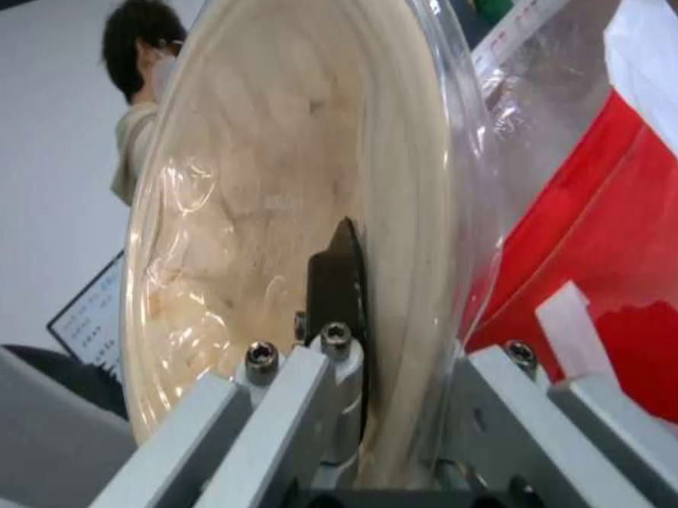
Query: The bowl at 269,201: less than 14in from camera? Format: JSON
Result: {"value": true}
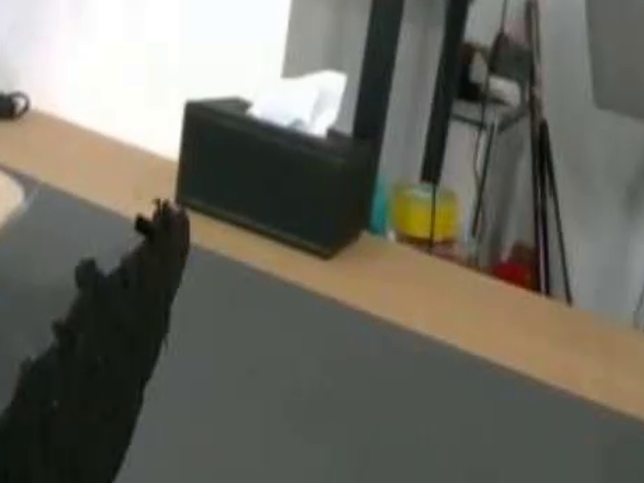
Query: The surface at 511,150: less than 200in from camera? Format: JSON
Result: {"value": true}
